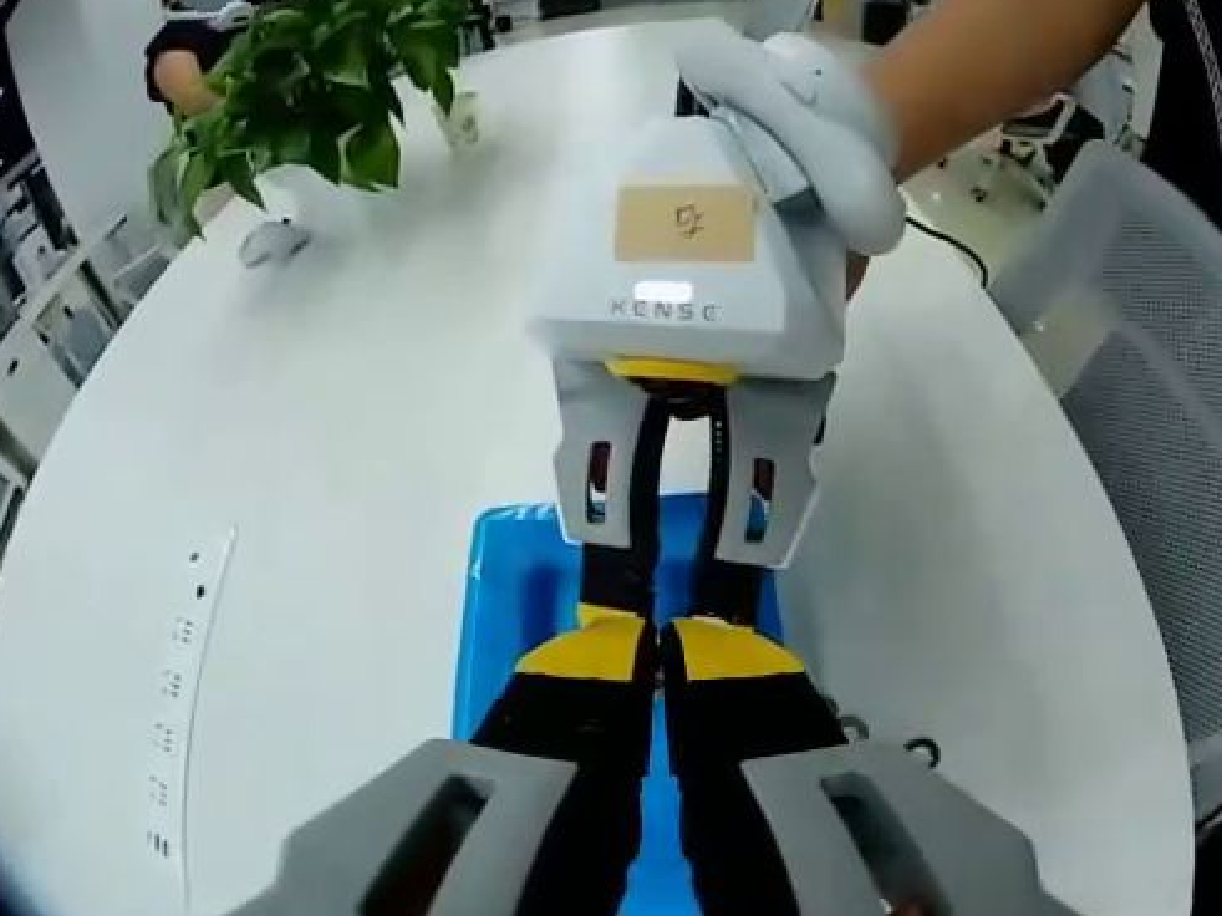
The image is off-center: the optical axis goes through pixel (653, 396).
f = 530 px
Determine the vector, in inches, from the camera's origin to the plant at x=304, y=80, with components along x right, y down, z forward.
(-12.6, -10.9, 13.5)
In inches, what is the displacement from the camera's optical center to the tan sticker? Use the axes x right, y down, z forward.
(0.1, -1.2, 3.6)
